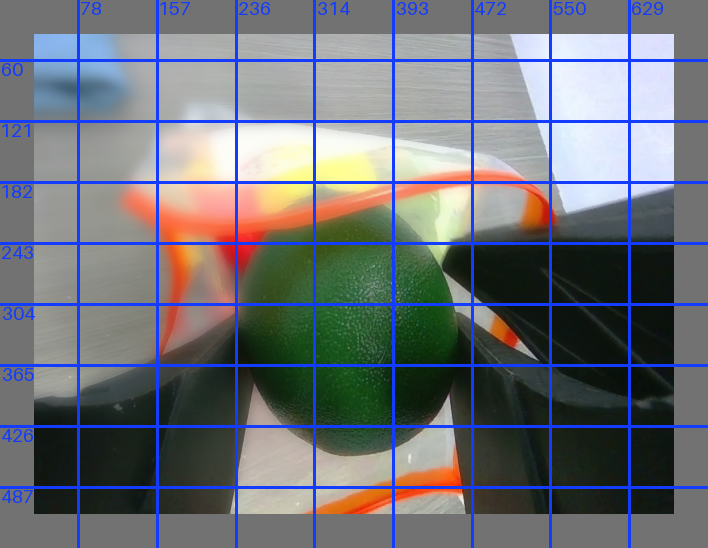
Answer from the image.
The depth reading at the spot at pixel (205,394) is four inches.
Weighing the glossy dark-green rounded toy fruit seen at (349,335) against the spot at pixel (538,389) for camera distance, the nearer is the spot at pixel (538,389).
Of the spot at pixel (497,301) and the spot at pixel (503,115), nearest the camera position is the spot at pixel (497,301).
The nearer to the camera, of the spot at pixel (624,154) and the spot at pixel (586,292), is the spot at pixel (586,292).
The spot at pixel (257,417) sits twelve inches from the camera.
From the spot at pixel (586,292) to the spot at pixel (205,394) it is four inches.
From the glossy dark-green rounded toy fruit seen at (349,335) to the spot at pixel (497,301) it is two inches.
